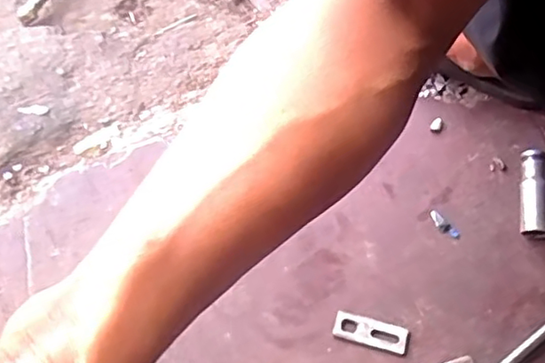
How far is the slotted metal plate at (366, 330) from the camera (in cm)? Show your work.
Opposite edges: (334, 323), (408, 344)
True size ≈ 6.6 cm
Size in pixels = sqrt((408 - 334)^2 + (344 - 323)^2) = 77 px
Focal length ≈ 610 px
Distance from the camera = focal length * true size / size in pixels = 610 * 6.6 / 77 = 52.3 cm
